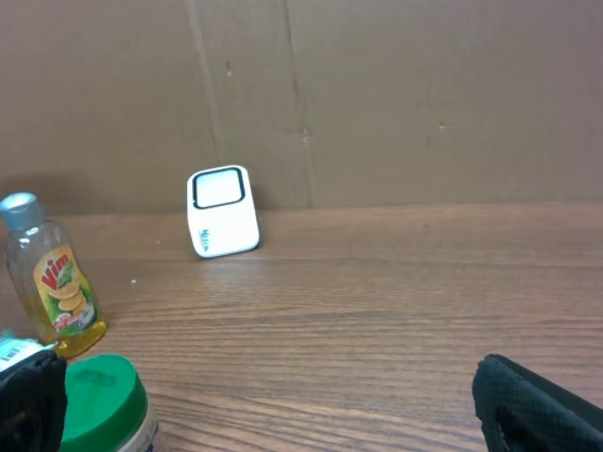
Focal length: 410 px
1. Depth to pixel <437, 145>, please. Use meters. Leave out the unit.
0.568
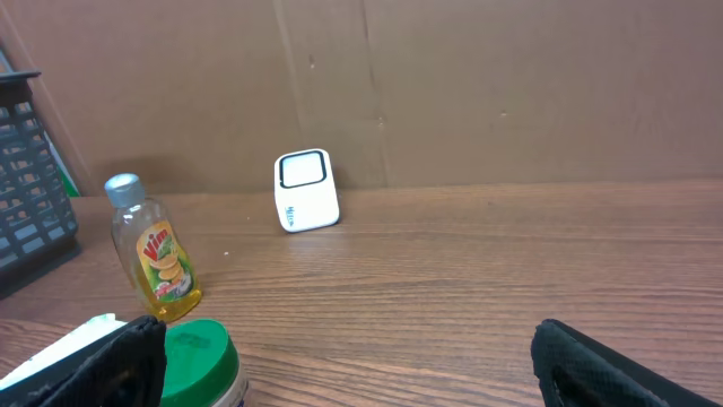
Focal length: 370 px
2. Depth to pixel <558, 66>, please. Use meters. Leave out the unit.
0.497
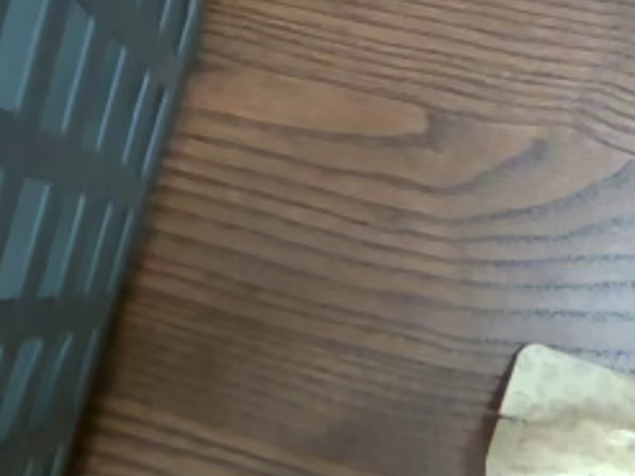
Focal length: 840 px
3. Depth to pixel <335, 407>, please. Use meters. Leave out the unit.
0.280
